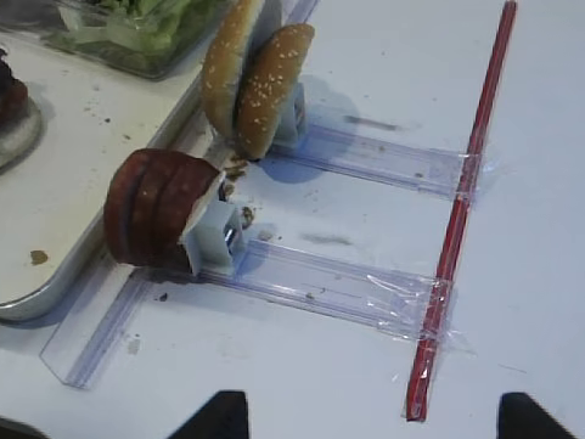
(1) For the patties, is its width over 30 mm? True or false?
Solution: true
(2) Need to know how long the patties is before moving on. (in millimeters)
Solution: 62
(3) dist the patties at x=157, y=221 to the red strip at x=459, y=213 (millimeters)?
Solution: 175
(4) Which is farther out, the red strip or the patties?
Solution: red strip
